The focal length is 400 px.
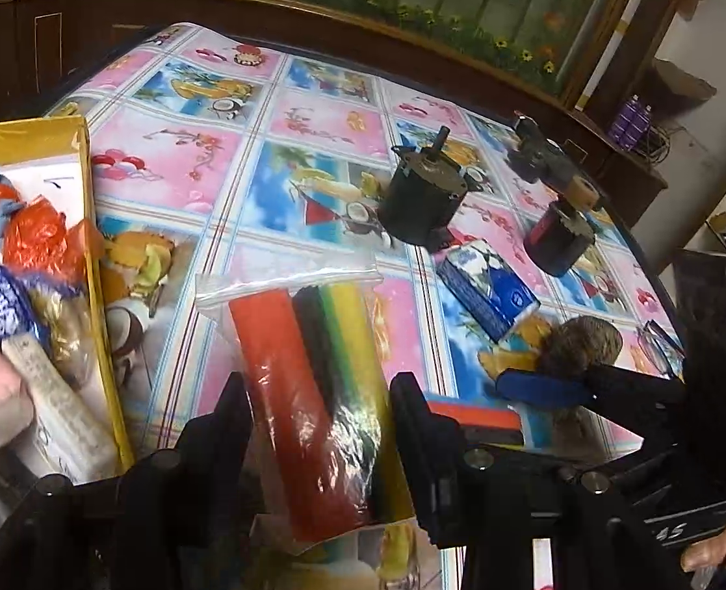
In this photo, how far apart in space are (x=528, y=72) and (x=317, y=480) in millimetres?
1552

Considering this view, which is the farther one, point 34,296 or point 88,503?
point 34,296

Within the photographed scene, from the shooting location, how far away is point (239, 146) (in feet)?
1.090

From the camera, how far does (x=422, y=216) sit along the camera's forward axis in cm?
29.9

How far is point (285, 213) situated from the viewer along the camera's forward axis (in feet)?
0.967

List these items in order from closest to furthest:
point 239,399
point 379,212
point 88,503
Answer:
1. point 88,503
2. point 239,399
3. point 379,212

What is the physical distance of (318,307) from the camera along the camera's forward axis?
130mm

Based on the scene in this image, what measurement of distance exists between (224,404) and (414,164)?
0.793 feet

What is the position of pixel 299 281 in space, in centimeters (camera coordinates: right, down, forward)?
(-2.1, -0.4, 13.3)

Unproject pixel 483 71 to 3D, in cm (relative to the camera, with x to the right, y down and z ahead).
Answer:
(42.6, -74.7, 116.0)

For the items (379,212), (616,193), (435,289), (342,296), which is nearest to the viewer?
(342,296)

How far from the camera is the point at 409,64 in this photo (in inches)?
45.17

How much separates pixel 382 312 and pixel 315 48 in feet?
3.793

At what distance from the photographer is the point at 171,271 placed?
0.224 m

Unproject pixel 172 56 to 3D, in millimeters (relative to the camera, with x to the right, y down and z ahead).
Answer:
(-237, -305, 401)

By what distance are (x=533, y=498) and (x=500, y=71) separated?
4.854ft

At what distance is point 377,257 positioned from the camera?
0.975 feet

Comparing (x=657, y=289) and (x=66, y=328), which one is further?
(x=657, y=289)

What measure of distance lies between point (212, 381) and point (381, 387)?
0.110 metres

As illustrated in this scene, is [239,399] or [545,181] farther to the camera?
[545,181]

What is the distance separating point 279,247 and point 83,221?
5.29 inches

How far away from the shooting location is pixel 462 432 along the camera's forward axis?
93 mm

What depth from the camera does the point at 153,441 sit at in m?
0.160
